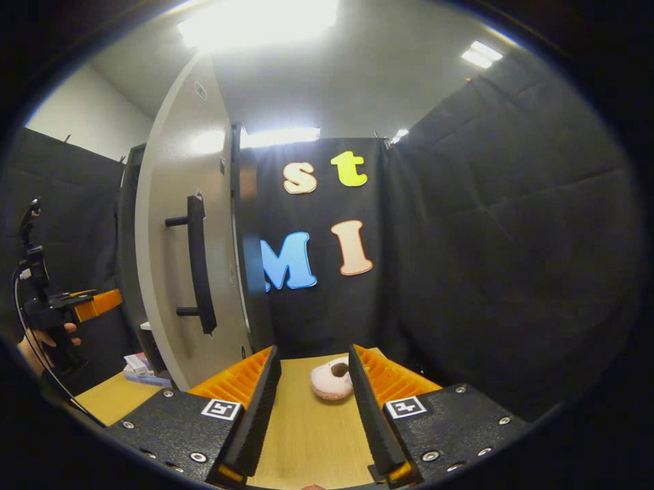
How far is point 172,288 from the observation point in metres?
0.165

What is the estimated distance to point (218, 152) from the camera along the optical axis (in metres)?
0.361

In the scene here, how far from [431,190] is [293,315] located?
3.006 feet

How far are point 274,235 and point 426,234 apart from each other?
2.345 feet

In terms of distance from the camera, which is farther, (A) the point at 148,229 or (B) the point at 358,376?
(A) the point at 148,229

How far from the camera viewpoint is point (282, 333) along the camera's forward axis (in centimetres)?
97.7

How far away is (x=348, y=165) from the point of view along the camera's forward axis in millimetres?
1176

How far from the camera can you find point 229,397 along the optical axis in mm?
72

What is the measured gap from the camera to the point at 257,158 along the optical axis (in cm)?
112.4

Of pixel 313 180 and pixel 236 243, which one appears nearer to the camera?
pixel 236 243

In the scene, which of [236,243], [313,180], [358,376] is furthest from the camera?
[313,180]

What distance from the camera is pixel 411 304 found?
93.6 centimetres

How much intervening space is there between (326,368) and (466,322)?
21.51 inches

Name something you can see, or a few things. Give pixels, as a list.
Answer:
- table [298, 442]

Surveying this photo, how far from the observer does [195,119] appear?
0.223 metres

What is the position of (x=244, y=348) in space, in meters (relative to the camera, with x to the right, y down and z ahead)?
(-0.173, 0.250, 0.390)

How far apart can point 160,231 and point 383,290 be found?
101.2 cm

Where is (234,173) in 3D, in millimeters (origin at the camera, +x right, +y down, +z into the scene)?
(-224, -203, 474)
